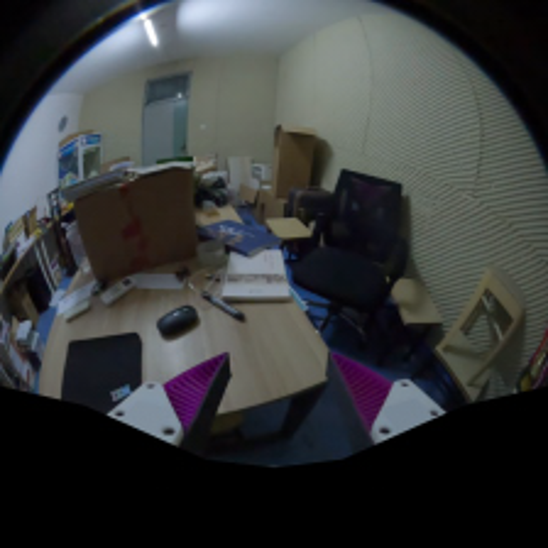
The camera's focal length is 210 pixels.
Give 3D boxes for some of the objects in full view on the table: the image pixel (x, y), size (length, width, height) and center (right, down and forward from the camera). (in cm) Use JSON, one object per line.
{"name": "black computer mouse", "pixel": [184, 316], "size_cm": [9.6, 3.6, 3.4], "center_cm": [-22.0, 11.0, 44.5]}

